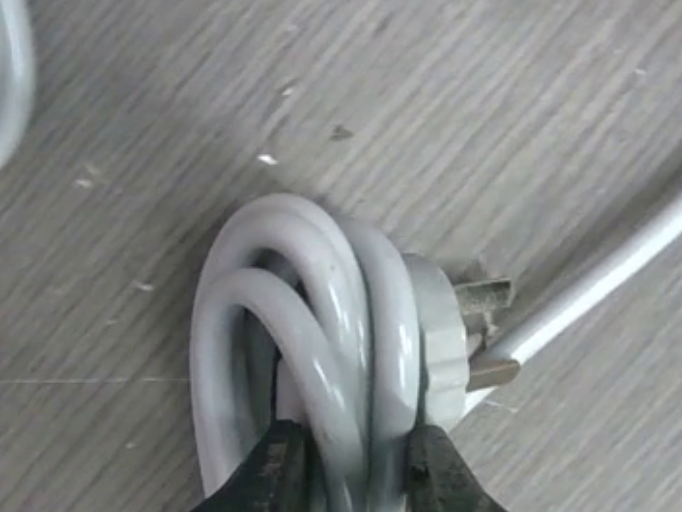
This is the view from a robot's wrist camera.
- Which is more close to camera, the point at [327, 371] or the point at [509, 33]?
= point at [327, 371]
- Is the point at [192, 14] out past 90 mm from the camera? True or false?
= True.
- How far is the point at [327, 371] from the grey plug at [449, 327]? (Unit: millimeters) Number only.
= 25
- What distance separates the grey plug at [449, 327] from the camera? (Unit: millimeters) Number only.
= 141
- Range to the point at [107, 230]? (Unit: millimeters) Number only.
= 162
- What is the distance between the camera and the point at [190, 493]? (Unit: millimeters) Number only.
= 172
